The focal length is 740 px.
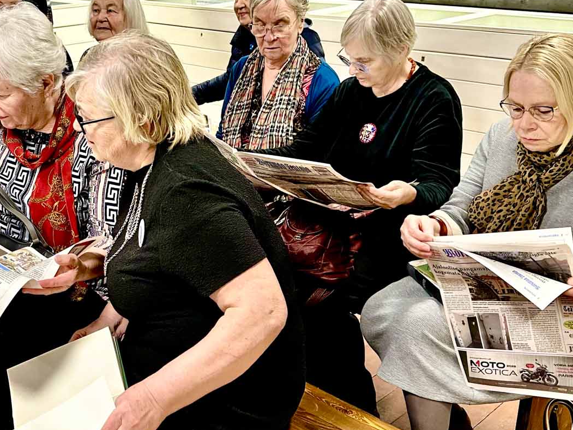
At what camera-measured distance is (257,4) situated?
2.89 meters

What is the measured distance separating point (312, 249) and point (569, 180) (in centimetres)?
83

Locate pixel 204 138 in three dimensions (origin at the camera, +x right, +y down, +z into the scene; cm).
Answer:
(-19, -17, 167)

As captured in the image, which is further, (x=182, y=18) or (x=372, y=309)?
(x=182, y=18)

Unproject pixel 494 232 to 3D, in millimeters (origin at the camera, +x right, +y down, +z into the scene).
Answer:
(544, 47, 2051)

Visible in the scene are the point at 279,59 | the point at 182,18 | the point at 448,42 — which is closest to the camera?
the point at 279,59

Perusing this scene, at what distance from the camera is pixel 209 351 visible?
1.45 meters

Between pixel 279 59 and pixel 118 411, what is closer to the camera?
pixel 118 411

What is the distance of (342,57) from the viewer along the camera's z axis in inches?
101

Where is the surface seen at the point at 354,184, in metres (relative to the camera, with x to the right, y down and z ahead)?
(0.18, -0.08, 2.08)

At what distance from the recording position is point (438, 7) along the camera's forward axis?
5.10m

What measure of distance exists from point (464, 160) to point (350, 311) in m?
2.42

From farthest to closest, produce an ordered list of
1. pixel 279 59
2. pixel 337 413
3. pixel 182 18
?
pixel 182 18
pixel 279 59
pixel 337 413

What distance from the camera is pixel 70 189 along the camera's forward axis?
2.13 meters

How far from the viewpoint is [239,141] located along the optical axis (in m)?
3.04

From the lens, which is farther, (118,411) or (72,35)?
(72,35)

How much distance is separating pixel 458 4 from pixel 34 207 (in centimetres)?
372

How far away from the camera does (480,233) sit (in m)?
2.18

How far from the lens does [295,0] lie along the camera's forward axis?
287 centimetres

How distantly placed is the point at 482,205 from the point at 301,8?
115cm

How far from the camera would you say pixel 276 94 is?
291 centimetres

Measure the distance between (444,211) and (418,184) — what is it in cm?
15

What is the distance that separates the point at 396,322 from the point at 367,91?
880mm
